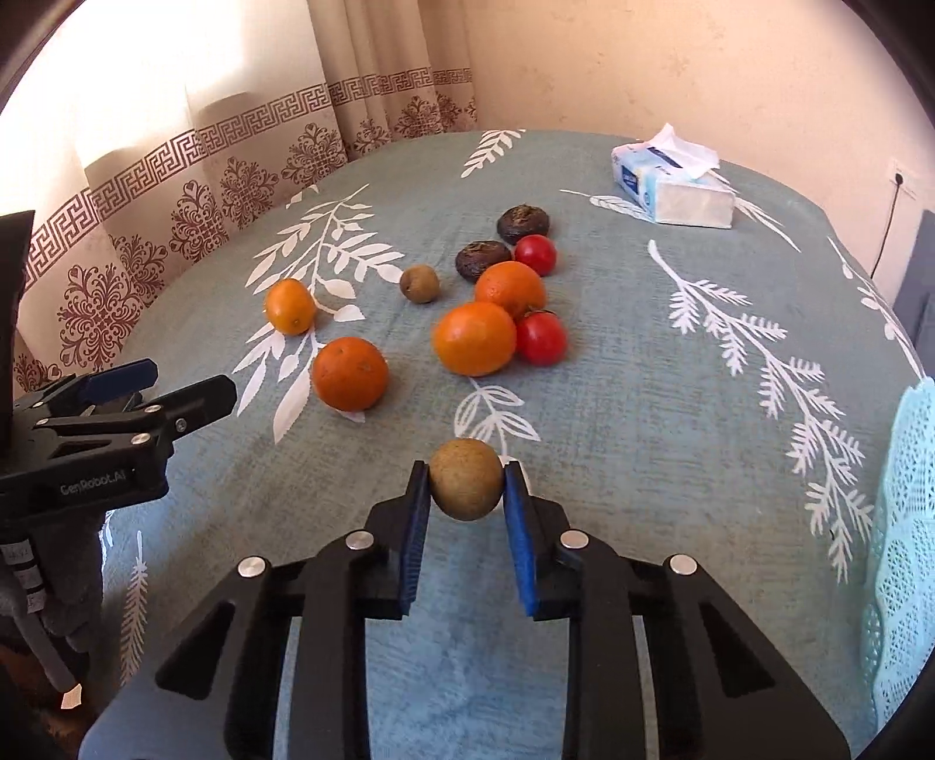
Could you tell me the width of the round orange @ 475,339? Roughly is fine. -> 4cm
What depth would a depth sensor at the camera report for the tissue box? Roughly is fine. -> 25cm
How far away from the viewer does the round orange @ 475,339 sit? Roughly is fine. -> 17cm
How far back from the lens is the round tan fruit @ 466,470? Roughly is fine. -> 11cm
